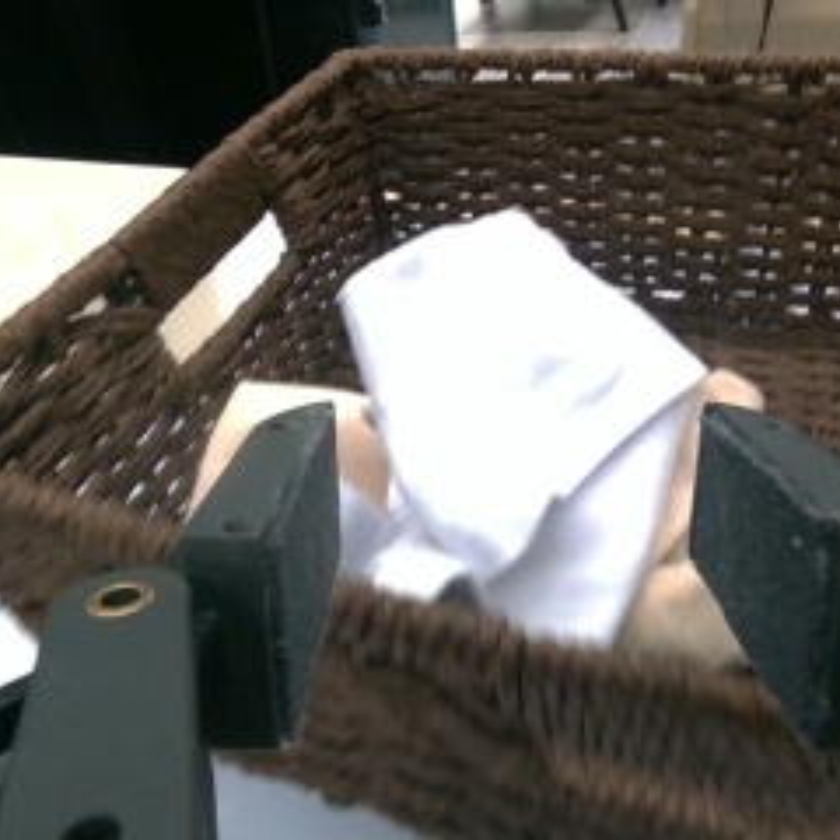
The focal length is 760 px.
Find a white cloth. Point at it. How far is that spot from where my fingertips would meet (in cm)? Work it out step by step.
Where the fingertips would meet: at (516, 464), depth: about 11.2 cm
White cloth: at (526, 376), depth: about 21.3 cm
Ahead = object depth - fingertip depth = 21.3 - 11.2 = 10.1 cm
Right of the fingertips: about 1.1 cm
Down from the fingertips: about -1.9 cm
Distance = sqrt(ahead^2 + right^2 + down^2) = sqrt(10.1^2 + 1.1^2 + (-1.9)^2) = 10.3 cm
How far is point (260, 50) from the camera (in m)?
1.32
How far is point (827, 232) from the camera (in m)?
0.31
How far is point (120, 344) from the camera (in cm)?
22.1
